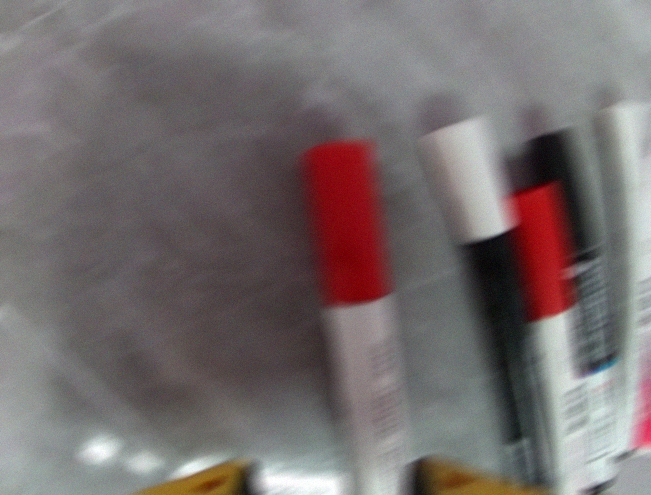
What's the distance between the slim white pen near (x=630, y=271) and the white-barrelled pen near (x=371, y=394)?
10.8 centimetres
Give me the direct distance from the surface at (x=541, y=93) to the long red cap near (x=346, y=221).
8.8 centimetres
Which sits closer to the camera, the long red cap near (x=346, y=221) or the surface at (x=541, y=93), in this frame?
the long red cap near (x=346, y=221)
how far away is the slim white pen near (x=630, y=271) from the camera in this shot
12.8 centimetres
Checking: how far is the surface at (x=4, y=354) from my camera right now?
9.6 centimetres
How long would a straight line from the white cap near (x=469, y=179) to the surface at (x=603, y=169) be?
7.2 centimetres
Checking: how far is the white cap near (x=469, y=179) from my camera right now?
10.9 centimetres
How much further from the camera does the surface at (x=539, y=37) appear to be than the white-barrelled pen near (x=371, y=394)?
2.3 centimetres
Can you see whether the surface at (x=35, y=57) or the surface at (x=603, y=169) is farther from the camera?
the surface at (x=603, y=169)
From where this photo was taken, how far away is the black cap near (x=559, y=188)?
11.5 centimetres
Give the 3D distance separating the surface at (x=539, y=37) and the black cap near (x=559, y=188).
6.0 centimetres
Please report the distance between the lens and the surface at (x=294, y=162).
11.1 centimetres
